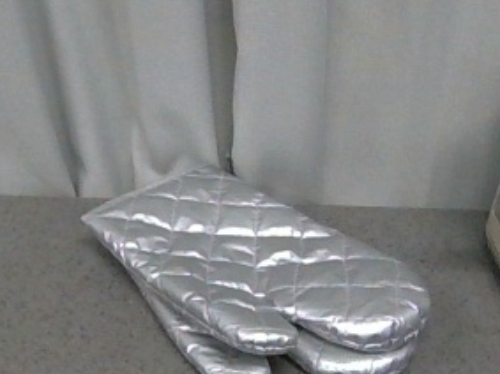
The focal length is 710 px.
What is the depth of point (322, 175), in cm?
68.7
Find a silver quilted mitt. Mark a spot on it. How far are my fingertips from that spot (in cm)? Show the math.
Where the fingertips would meet: pixel (267, 355), depth ≈ 10.2 cm
Silver quilted mitt: pixel (228, 265), depth ≈ 55.5 cm
Forward = object depth - fingertip depth = 55.5 - 10.2 = 45.3 cm
Right of the fingertips ≈ 1.6 cm
Down from the fingertips ≈ 1.2 cm
Straight-line distance = √(forward² + right² + down²) = √(45.3² + 1.6² + 1.2²) = 45.3 cm
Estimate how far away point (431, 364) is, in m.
0.512
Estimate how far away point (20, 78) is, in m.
0.625
